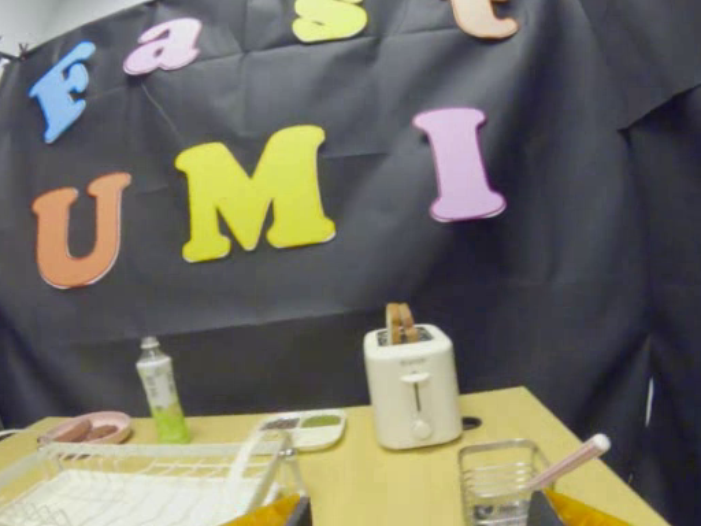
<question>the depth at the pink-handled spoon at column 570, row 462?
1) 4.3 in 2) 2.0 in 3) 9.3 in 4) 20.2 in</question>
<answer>3)</answer>
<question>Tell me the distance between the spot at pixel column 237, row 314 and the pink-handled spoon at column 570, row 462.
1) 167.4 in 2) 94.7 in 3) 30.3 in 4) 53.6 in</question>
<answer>3)</answer>
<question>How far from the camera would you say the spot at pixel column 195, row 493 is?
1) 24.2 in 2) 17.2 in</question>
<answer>2)</answer>
